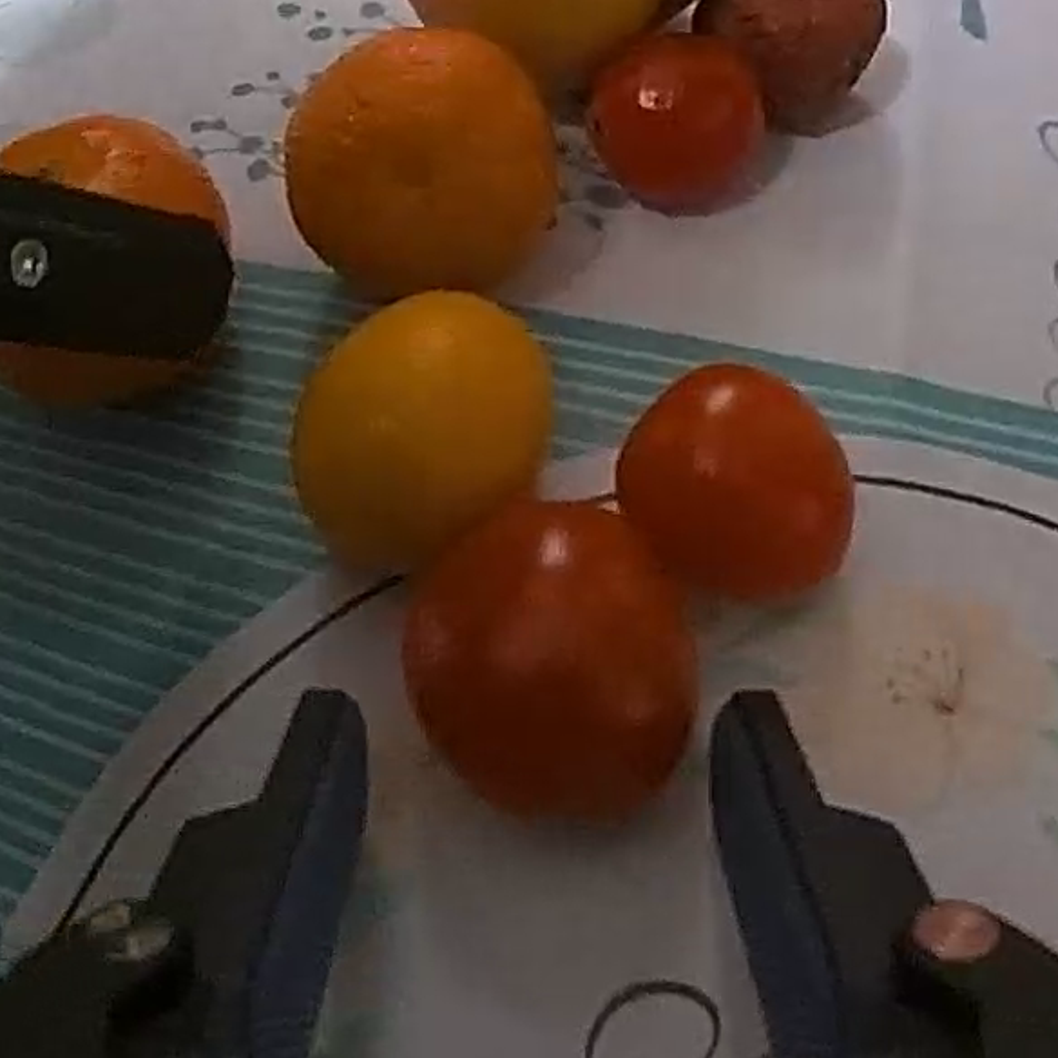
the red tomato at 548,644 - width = 3.2cm
